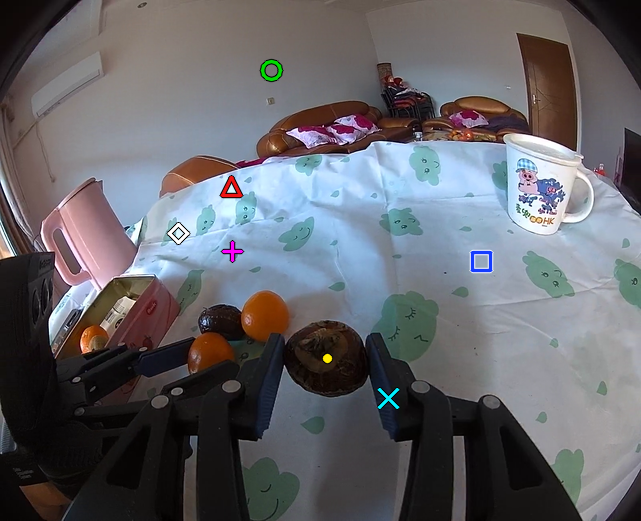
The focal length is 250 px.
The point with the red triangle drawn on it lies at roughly 15.5 in from the camera.
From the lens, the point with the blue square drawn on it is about 7.4 in away.
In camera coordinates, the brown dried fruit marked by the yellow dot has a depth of 4.1 in.
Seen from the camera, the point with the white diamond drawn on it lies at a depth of 16.2 in.
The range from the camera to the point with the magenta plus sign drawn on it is 11.8 in.
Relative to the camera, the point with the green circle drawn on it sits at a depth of 83.9 in.
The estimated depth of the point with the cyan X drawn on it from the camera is 2.9 in.
